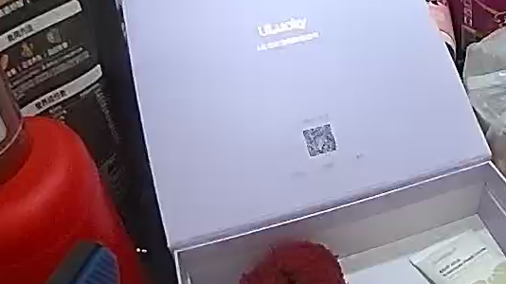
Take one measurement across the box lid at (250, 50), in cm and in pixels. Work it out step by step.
Real span ~ 21.9 cm
Edges: (134, 80), (425, 7)
Apparent span = sqrt((425 - 134)**2 + (80 - 7)**2) = 300 px
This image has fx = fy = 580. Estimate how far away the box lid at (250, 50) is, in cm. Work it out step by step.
Depth = focal length * real span / apparent span = 580 * 21.9 / 300 = 42.3 cm
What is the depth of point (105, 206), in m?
0.31
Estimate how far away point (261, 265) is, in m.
0.34
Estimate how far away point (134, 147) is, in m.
0.42
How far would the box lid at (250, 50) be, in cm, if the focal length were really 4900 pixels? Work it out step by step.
Depth = focal length * real span / apparent span = 4900 * 21.9 / 300 = 357.7 cm
